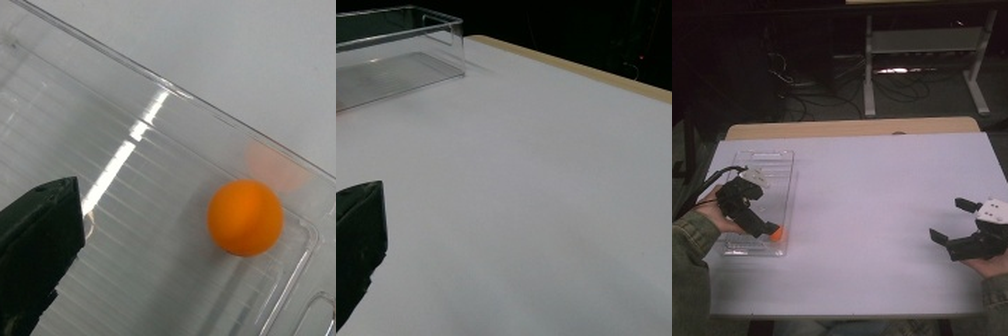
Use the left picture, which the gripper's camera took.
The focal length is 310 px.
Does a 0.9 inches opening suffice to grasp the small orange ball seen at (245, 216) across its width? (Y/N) N
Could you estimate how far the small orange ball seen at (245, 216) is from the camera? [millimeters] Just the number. 149
